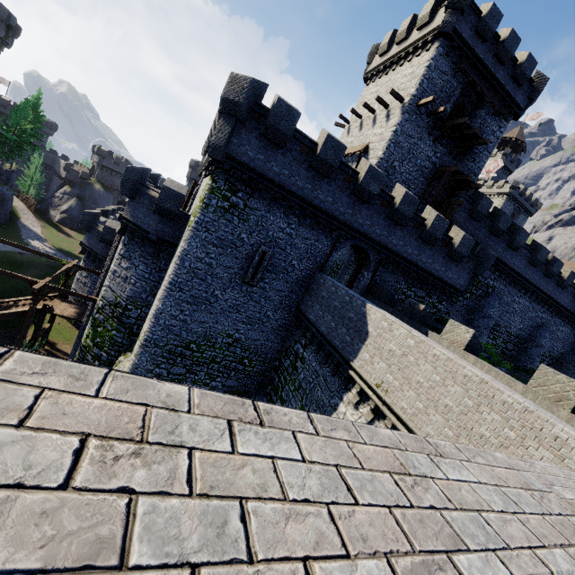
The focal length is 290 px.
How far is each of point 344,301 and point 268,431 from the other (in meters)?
13.2

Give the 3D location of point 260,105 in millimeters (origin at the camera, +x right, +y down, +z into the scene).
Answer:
(-1287, -8835, 13961)

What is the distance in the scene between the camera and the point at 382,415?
10.6m

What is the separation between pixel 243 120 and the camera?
13.8 meters

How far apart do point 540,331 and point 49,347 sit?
49485mm

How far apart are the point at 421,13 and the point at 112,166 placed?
6511 cm

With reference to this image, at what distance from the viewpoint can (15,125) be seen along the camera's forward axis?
141 ft

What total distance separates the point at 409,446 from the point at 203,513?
1.61m

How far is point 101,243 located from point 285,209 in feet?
70.7

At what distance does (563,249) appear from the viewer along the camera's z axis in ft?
253

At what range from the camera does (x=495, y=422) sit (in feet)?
23.5

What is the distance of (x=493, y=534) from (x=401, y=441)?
621 millimetres

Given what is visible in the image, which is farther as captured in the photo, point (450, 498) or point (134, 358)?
point (134, 358)

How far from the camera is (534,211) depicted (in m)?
66.4

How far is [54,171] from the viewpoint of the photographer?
6644 cm

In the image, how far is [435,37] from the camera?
2123 centimetres

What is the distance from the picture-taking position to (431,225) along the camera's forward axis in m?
18.7

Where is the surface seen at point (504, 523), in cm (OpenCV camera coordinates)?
(127, 138, 168)

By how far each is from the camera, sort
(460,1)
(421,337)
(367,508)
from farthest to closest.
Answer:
1. (460,1)
2. (421,337)
3. (367,508)

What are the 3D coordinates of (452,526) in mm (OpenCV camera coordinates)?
(825, 1199, 1439)

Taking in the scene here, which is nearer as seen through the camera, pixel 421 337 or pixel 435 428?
pixel 435 428

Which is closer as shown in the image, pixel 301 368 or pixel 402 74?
pixel 301 368

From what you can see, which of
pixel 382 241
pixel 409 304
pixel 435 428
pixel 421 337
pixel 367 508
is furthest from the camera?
pixel 382 241
